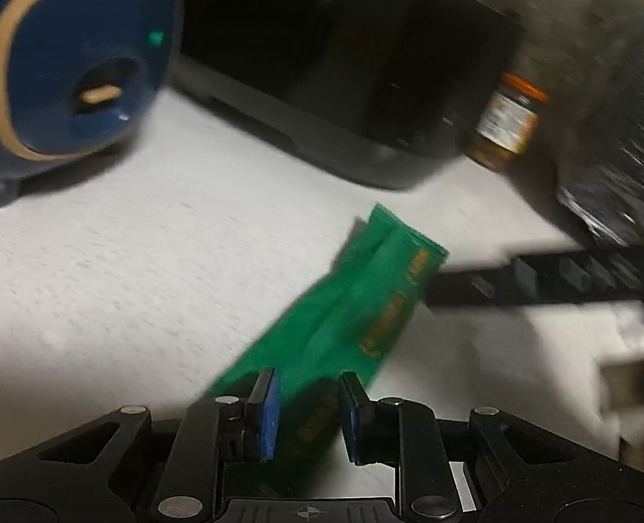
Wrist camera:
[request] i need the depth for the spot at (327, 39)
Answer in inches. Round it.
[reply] Approx. 10in
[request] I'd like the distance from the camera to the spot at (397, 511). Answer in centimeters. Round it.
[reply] Approx. 6cm
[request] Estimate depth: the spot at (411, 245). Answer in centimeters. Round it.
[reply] Approx. 25cm
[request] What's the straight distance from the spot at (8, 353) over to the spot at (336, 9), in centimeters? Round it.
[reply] Approx. 27cm
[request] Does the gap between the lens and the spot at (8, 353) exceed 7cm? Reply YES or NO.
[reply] YES
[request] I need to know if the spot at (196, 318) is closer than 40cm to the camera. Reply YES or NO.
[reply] YES
